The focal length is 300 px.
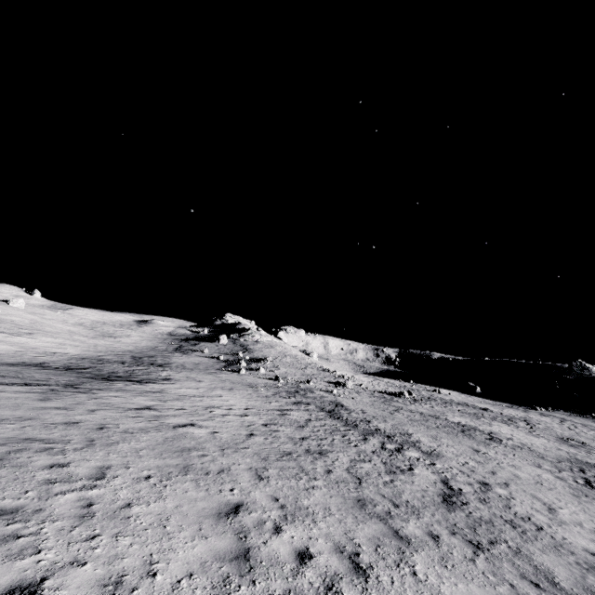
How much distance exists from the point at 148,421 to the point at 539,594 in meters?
13.0

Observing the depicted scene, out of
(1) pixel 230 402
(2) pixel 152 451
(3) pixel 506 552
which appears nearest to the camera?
(3) pixel 506 552

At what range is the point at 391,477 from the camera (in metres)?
11.8

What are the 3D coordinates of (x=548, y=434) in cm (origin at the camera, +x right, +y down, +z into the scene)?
(3271, 1790, 3884)

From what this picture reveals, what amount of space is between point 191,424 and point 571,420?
78.1 meters

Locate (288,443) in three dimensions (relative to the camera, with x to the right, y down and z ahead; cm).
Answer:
(-41, 679, 1380)

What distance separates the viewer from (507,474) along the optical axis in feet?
52.5

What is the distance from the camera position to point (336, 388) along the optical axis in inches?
2079

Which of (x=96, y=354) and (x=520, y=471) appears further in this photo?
(x=96, y=354)

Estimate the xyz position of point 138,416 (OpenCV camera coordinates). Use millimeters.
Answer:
(-7043, 5236, 13141)

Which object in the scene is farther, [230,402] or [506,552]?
[230,402]

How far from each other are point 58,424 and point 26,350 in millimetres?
38149

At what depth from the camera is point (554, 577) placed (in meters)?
6.75

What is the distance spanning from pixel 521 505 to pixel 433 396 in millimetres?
62282

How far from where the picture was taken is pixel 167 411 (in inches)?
601

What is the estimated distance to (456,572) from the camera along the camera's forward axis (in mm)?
6117

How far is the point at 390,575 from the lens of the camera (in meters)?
5.50

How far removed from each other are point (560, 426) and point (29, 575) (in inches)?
2630

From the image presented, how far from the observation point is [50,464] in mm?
6797

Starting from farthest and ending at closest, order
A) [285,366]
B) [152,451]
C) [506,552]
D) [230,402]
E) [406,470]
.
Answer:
[285,366]
[230,402]
[406,470]
[152,451]
[506,552]

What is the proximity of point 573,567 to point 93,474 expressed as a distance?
11874 millimetres

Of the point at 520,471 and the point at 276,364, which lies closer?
the point at 520,471

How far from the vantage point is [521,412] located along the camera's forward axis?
61.7m
